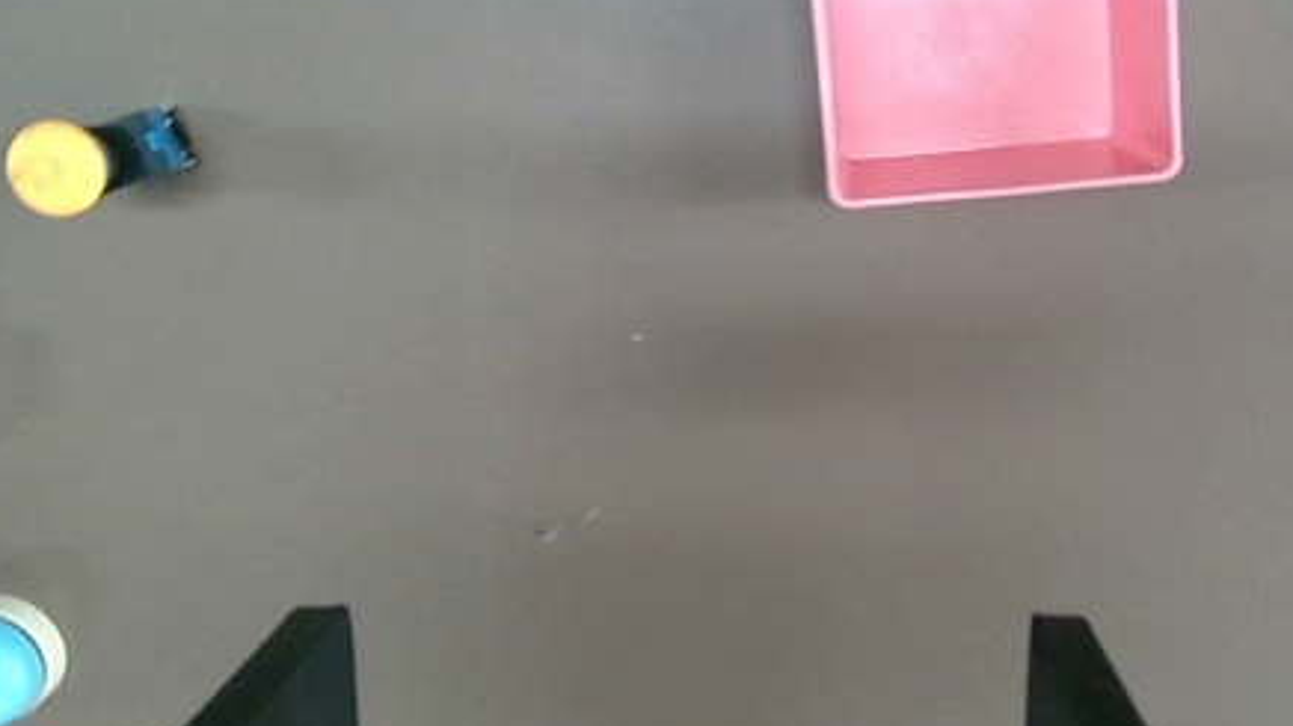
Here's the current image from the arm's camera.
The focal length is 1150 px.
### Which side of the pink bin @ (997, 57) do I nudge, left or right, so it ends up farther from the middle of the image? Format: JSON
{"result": "left"}

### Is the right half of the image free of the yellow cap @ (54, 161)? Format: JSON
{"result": "yes"}

